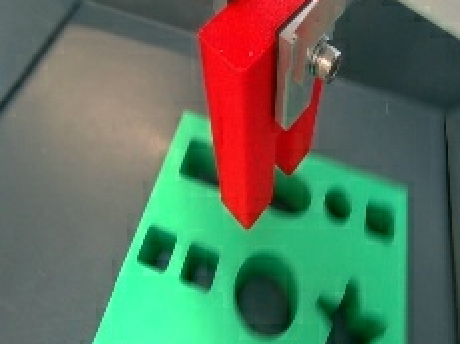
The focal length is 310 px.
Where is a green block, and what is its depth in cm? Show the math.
Position in the image: (329, 251)
Edges: (126, 259), (407, 259)
Span in pixels = 407 - 126 = 281 px
Actual span ~ 23.8 cm
Distance from the camera = focal length * actual span / span in pixels = 310 * 23.8 / 281 = 26.3 cm
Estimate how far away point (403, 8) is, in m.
0.34
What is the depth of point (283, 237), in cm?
27.0
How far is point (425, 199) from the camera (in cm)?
34.7
